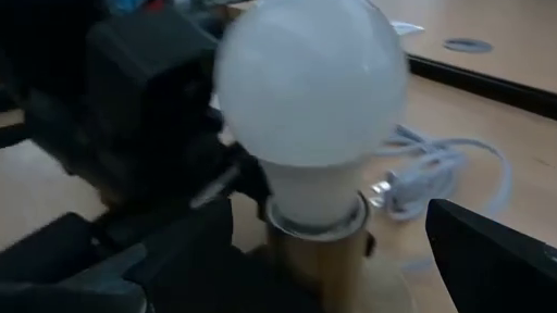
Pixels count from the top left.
**Question:** What's the length of the vector from pixel [178, 205] to pixel [438, 222], in cm?
**Answer:** 10.5 cm.

**Question:** quick q: pixel [84, 226] under 20 cm from the cam? Reply YES or NO.
**Answer:** YES.

**Question:** Which one's nearer, pixel [495, 284] or pixel [438, 222]?
**Answer:** Pixel [495, 284].

**Question:** Is the separation between pixel [535, 196] and the camera under 10 cm? Reply YES or NO.
**Answer:** NO.

**Question:** How far is pixel [121, 136] to pixel [535, 196], in cm?
**Answer:** 27.8 cm.

**Question:** Pixel [121, 136] — depth, in cm?
**Answer:** 14.3 cm.

